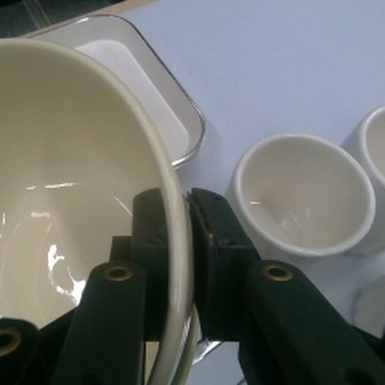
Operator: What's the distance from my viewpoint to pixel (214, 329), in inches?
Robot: 2.9 in
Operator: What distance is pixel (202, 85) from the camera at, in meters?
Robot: 0.279 m
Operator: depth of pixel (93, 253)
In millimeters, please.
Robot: 125 mm
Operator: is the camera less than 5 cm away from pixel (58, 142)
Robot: No
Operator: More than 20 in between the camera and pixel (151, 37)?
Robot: No
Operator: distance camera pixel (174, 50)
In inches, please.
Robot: 11.5 in
